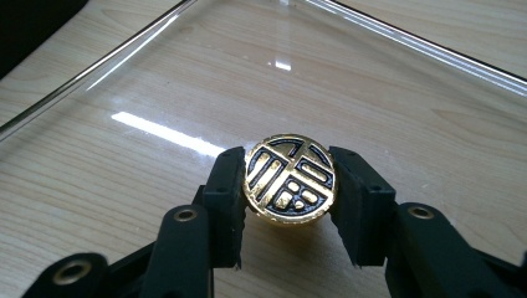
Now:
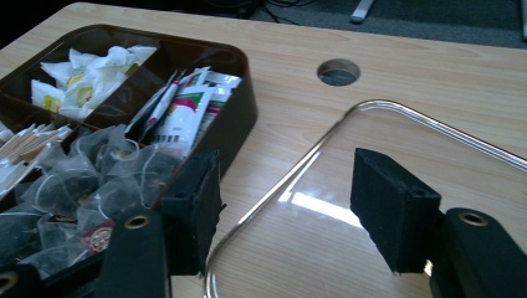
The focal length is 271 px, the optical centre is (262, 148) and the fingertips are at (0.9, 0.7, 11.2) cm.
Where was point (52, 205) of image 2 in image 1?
out of view
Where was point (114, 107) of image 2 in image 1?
out of view
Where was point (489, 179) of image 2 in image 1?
[394, 92]
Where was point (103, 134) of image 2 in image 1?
out of view
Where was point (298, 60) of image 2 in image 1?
out of view
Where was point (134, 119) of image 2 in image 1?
out of view
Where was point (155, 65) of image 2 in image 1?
out of view
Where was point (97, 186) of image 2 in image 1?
out of view
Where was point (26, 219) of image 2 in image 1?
out of view
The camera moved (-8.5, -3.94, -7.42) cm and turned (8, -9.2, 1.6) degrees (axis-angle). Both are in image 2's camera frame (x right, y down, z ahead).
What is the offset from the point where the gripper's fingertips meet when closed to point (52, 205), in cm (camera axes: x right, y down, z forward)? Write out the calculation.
Match in image 1: out of view, so can't triangulate
Depth by eye ≈ 19.1 cm
Right of the camera ≈ -15.0 cm
Down from the camera ≈ 4.1 cm
Offset = (right, down, depth) − fingertips = (-15.0, 4.1, 19.1) − (0.9, 0.7, 11.2) = (-15.9, 3.4, 7.9) cm
Between the fingers? no
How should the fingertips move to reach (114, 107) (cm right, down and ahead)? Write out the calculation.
Match in image 1: out of view, so can't triangulate
Depth by eye ≈ 26.9 cm
Right of the camera = (x − centre x) × depth ÷ focal length = (114 − 262) × 26.9 ÷ 271 = -14.7 cm
Down from the camera = (y − centre y) × depth ÷ focal length = (107 − 148) × 26.9 ÷ 271 = -4.1 cm
Offset = (right, down, depth) − fingertips = (-14.7, -4.1, 26.9) − (0.9, 0.7, 11.2) = (-15.6, -4.8, 15.7) cm
Between the fingers? no
